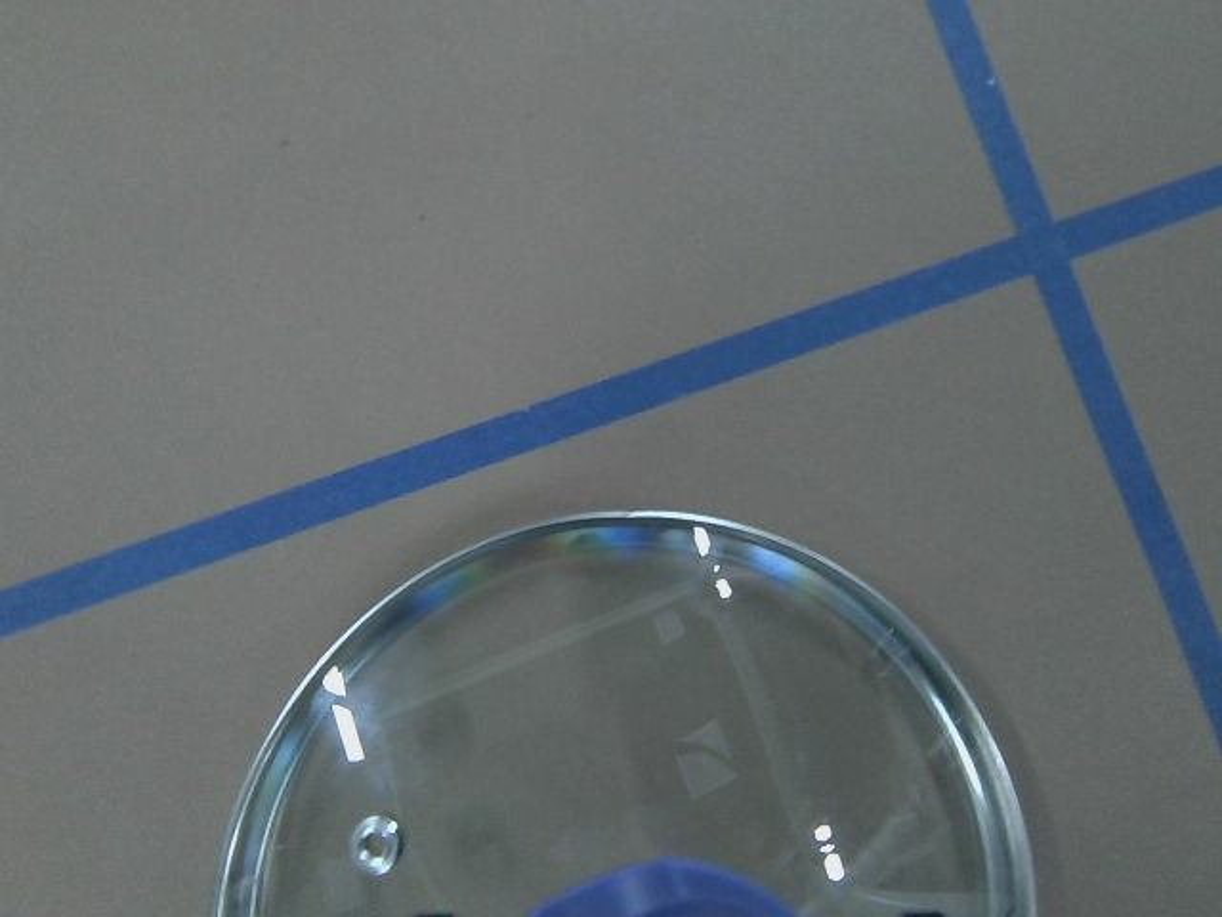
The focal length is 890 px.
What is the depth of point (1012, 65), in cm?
22.3
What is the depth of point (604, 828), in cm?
19.9
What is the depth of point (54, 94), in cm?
20.8
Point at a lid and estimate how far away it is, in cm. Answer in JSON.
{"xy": [600, 707], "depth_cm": 20.2}
